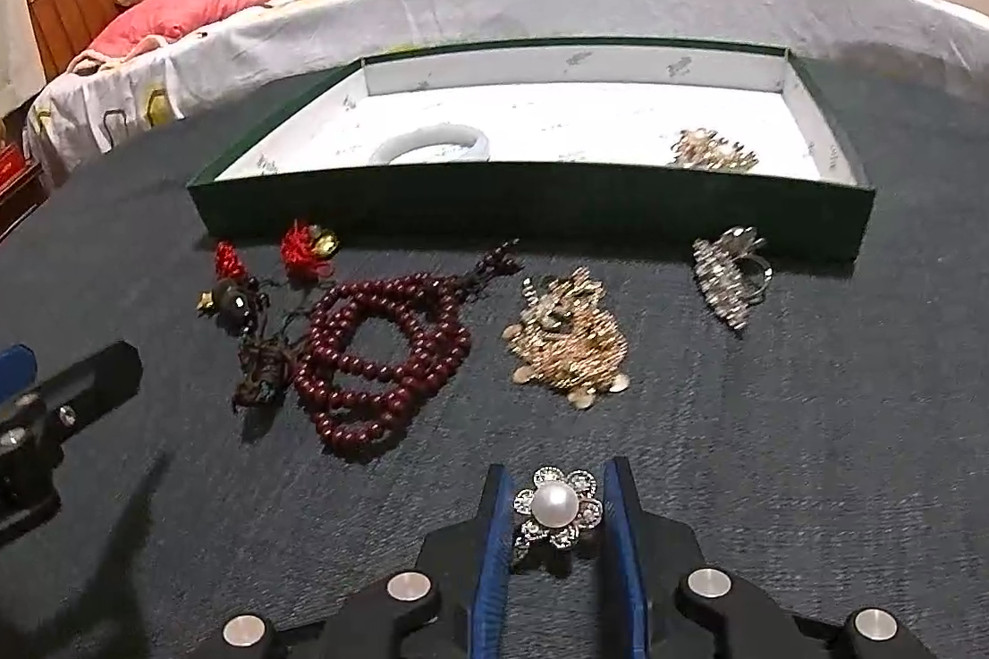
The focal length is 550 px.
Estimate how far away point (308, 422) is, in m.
0.162
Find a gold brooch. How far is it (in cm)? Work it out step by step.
Pixel: (569, 344)
Endpoints: (514, 353), (619, 329)
Span in the image = sqrt((619 - 514)**2 + (353 - 329)**2) = 108 px
True span ~ 3.4 cm
Distance from the camera = focal length * true span / span in the image = 550 * 3.4 / 108 = 17.3 cm
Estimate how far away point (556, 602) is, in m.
0.118
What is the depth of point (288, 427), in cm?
16.1
